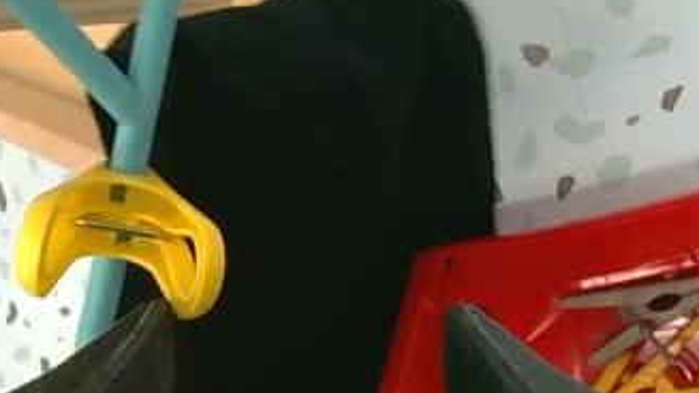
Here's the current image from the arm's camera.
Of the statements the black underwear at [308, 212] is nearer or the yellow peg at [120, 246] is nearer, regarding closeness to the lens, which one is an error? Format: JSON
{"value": "the black underwear is nearer"}

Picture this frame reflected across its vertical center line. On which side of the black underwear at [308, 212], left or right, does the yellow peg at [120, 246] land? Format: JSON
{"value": "right"}

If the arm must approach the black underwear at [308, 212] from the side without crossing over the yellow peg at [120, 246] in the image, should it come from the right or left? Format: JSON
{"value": "right"}

